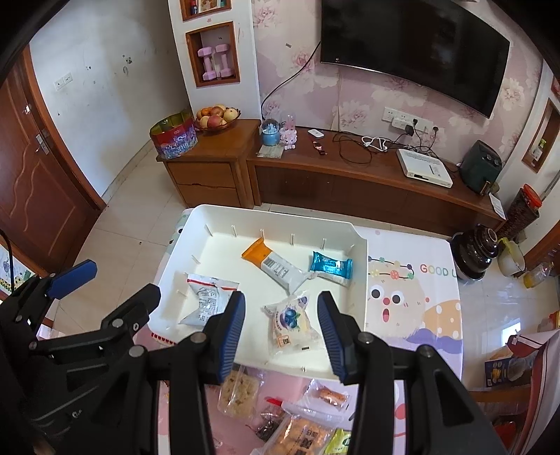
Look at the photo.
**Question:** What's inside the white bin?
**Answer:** Four packets: orange-and-grey, blue, white-and-red, clear

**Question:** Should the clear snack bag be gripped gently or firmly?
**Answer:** Gently

**Question:** Out of the white bin @ (361, 280) and the orange-and-white bar @ (277, 268), which is closer in? Reply in plain English.
**Answer:** Of the orange-and-white bar @ (277, 268) and the white bin @ (361, 280), the one nearer the lens is the white bin.

**Question:** Please report the distance between the lens and the spot at pixel (304, 246). Report lengths in inches. Reply in plain English.
**Answer:** The spot at pixel (304, 246) is at a depth of 16.1 inches.

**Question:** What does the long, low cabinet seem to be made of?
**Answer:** Brown wood

**Question:** From the camera, how far is the white-and-red packet @ (207, 298)? Report lengths in inches. Reply in plain English.
**Answer:** Measured from the camera, the white-and-red packet @ (207, 298) is 11.9 inches away.

**Question:** Quick one: depth of the point @ (413, 298)? Report lengths in inches. Reply in plain English.
**Answer:** Looking through the camera, the point @ (413, 298) is about 13.6 inches away.

